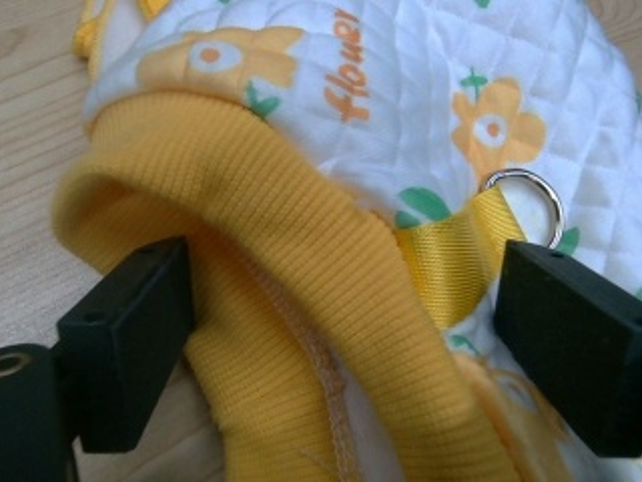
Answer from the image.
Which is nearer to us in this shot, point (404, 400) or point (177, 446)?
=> point (404, 400)
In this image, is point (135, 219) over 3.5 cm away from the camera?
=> yes
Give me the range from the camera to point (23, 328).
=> ~9.6 cm
